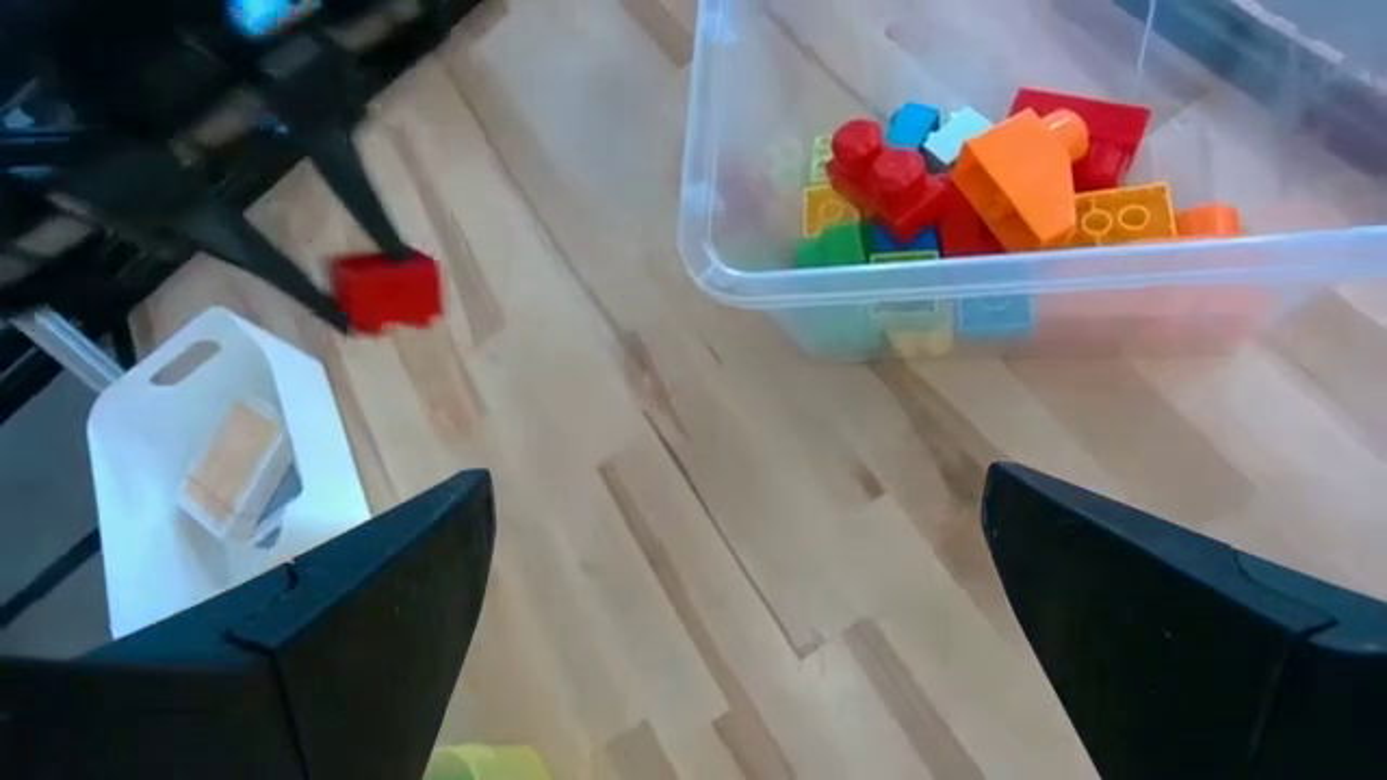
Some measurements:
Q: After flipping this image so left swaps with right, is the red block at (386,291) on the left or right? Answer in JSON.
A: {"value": "right"}
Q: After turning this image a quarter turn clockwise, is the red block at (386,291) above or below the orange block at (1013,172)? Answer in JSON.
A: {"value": "above"}
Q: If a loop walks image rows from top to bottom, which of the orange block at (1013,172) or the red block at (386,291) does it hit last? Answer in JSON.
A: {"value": "the red block"}
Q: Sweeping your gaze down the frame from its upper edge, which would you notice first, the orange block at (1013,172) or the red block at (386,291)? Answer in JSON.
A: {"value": "the orange block"}
